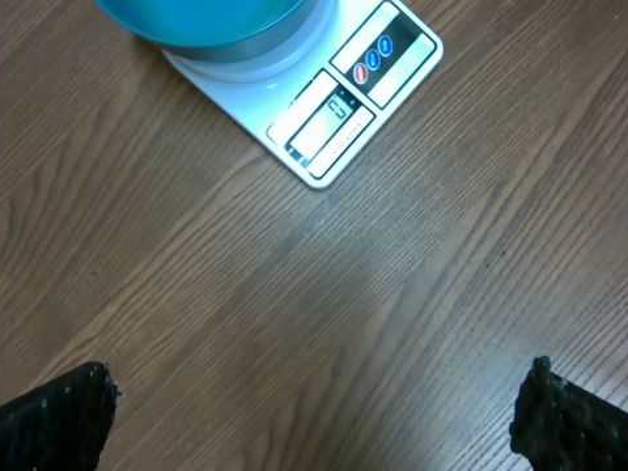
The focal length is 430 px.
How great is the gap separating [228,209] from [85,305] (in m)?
0.141

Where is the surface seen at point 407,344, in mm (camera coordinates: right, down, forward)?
(73, 85, 331)

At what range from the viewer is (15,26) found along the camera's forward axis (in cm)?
36.7

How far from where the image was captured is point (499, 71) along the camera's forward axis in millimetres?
339

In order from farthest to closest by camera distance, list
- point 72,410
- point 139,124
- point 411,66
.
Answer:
point 139,124 → point 411,66 → point 72,410

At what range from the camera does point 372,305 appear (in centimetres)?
33.4

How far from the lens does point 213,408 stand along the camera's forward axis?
337mm

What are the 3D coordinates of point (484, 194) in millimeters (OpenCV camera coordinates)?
(135, -33, 334)

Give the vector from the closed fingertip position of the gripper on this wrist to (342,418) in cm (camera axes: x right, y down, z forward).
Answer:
(2.1, 10.9, 23.5)

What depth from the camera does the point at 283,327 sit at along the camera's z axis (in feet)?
1.106

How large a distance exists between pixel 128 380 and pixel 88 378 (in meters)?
0.289

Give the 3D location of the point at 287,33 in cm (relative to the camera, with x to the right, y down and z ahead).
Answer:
(-1.8, -13.4, 28.1)

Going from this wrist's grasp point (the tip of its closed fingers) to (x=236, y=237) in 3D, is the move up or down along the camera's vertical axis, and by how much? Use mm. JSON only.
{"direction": "up", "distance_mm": 32}

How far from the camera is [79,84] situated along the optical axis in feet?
1.181

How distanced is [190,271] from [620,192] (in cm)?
34.7

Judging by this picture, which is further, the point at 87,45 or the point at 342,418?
the point at 87,45

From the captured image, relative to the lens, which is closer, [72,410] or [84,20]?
[72,410]

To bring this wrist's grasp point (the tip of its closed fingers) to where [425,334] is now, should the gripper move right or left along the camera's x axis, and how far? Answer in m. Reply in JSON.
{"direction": "right", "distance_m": 0.087}

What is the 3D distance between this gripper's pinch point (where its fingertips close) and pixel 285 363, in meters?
0.250

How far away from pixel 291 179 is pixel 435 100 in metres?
0.133

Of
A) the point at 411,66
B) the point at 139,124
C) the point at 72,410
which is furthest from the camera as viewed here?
the point at 139,124

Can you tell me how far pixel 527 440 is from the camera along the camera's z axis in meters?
0.091

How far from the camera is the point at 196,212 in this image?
347 millimetres

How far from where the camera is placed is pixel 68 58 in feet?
1.187

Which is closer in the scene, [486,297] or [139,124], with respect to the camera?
[486,297]

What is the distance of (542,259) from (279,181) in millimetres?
216

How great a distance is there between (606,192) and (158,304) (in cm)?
36.6
